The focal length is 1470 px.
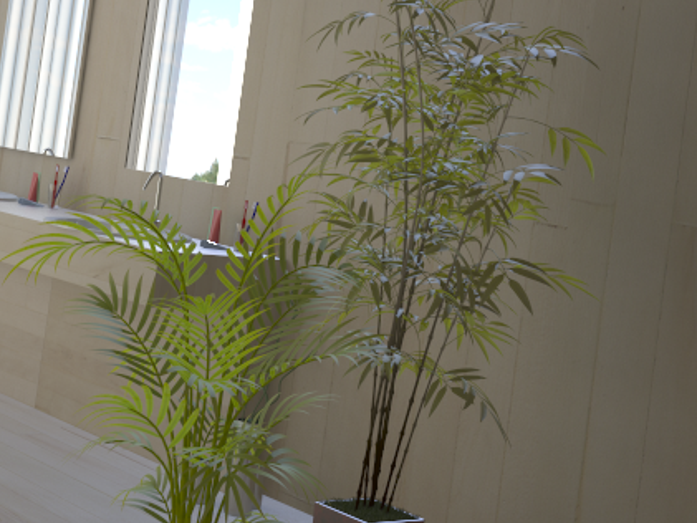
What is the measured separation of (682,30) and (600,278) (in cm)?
69

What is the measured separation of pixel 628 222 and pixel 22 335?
283 centimetres

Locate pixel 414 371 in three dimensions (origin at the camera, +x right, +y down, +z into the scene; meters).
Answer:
(0.18, 0.30, 4.13)

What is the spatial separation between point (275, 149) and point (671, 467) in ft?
5.91

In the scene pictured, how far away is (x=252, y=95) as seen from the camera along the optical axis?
511cm

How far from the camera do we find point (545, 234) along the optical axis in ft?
13.6

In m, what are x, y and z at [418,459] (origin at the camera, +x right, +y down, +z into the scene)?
(0.20, 0.58, 4.47)

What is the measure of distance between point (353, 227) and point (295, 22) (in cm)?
152

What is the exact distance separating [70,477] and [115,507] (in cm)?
33

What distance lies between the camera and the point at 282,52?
16.4ft

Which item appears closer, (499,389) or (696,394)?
(696,394)

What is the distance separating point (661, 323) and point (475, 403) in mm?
667

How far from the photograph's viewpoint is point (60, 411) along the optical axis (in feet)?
18.5

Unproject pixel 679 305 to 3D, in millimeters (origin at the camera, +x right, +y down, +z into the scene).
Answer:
(835, 104, 3841)

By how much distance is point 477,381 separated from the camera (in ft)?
14.2

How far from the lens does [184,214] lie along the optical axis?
5.36m

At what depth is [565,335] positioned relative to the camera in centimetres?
410

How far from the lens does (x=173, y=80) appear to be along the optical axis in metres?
5.46

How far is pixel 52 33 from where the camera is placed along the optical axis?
6053mm
